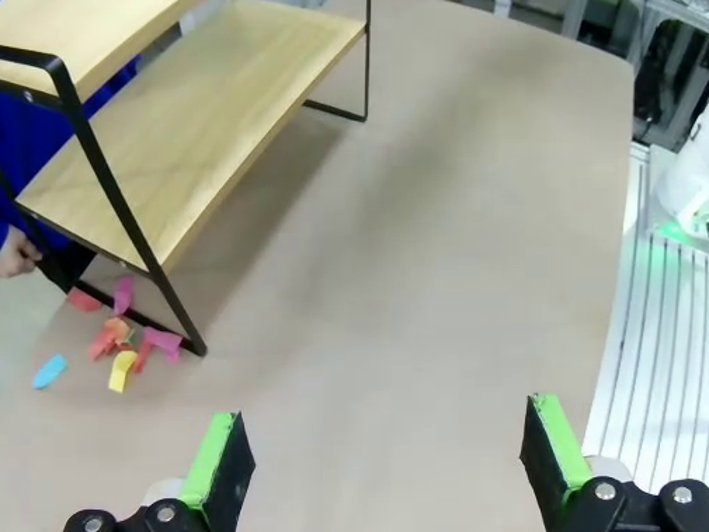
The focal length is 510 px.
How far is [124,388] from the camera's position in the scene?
1.618 feet

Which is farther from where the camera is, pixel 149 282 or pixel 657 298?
pixel 657 298

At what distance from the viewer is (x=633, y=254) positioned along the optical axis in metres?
0.771

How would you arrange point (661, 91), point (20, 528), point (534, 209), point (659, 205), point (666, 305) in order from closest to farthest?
point (20, 528) < point (534, 209) < point (666, 305) < point (659, 205) < point (661, 91)

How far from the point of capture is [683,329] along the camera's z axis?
693mm

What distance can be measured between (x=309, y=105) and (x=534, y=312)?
1.434 feet

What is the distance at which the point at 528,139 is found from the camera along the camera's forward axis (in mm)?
706

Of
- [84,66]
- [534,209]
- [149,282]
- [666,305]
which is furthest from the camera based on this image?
[666,305]

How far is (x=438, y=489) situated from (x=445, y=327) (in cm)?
17.3

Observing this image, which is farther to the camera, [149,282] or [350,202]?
[350,202]

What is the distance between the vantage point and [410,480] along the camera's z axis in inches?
17.82

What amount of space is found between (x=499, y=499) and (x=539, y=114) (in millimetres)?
570

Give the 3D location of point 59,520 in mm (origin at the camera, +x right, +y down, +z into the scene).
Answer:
(-299, 259, 411)

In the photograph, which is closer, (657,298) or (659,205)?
(657,298)

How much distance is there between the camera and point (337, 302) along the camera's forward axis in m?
0.558

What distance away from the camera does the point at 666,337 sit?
2.252 ft

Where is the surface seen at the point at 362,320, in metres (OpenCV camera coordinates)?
(0.009, 0.059, 0.545)

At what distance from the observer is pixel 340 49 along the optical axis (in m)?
0.550

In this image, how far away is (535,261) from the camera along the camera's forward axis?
58.9 cm

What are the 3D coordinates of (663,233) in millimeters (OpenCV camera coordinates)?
(544, -56, 784)

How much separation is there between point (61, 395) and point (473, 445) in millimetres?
442

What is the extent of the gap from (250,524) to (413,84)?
0.656m

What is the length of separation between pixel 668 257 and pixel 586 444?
1.257ft
